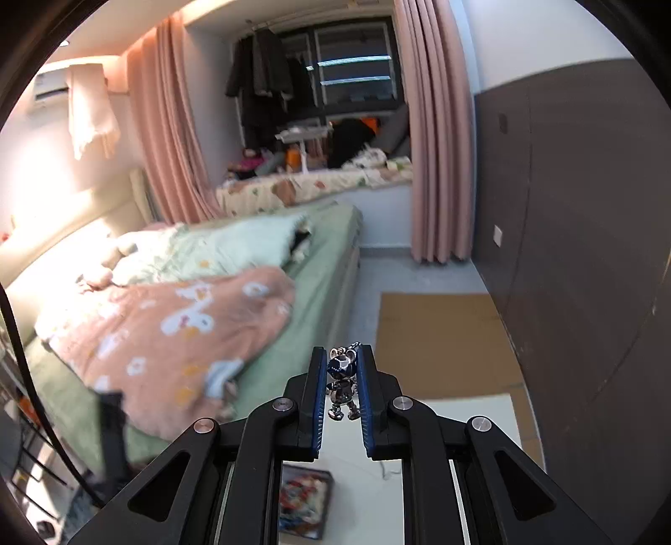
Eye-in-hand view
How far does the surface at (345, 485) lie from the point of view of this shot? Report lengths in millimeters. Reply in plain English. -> Looking through the camera, the surface at (345, 485) is about 329 millimeters away.
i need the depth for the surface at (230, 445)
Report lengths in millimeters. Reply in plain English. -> Looking through the camera, the surface at (230, 445) is about 61 millimeters away.
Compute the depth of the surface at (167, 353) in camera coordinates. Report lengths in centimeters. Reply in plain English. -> From the lens, the surface at (167, 353) is about 51.6 centimeters away.
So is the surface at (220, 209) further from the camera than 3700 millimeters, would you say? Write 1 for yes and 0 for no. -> 0
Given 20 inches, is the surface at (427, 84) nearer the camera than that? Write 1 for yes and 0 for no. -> 0
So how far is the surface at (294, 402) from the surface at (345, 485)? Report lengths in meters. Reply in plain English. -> The segment joining the surface at (294, 402) and the surface at (345, 485) has a length of 0.380 meters.
